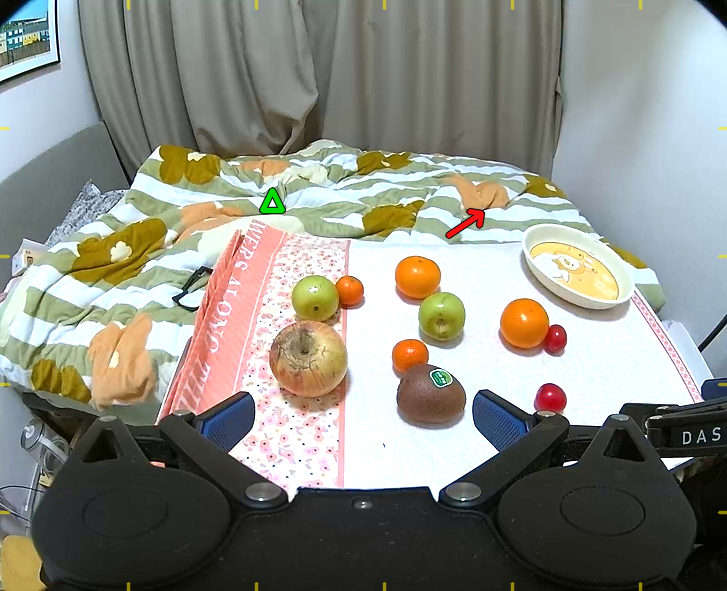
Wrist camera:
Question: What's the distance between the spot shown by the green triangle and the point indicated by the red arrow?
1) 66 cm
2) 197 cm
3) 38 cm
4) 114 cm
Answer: 1

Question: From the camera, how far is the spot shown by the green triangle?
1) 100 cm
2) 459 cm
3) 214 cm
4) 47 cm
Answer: 1

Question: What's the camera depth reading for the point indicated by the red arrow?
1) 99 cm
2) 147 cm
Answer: 1

